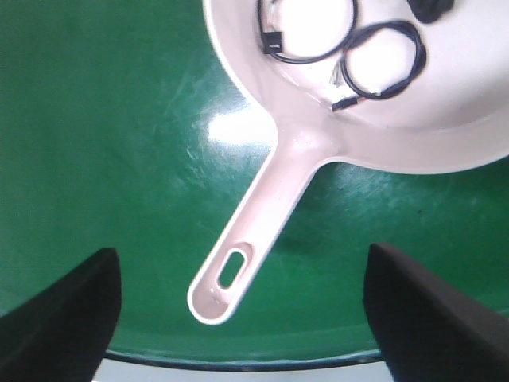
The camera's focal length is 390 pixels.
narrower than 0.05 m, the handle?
yes
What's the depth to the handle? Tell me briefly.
Estimated at 0.241 m.
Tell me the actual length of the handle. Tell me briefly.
Looks like 0.130 m.
